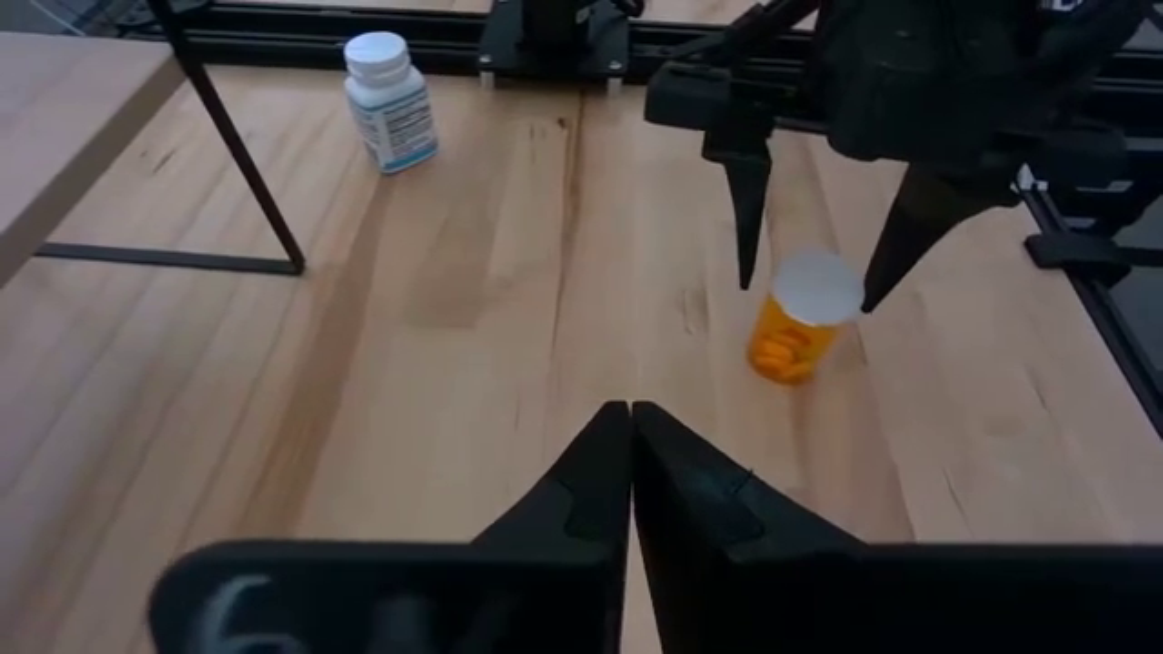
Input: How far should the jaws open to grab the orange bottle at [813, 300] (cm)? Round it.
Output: Approximately 4 cm
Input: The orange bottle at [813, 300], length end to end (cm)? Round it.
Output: Approximately 7 cm
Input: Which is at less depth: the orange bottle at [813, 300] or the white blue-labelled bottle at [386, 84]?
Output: The orange bottle
